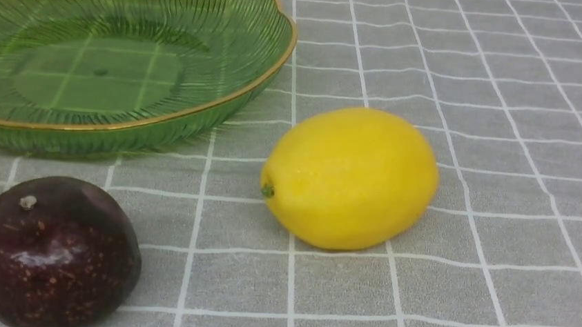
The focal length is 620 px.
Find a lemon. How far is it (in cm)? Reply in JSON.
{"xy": [348, 171], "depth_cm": 27.2}
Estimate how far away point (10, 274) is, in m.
0.234
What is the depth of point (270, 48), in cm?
41.1
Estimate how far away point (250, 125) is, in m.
0.391
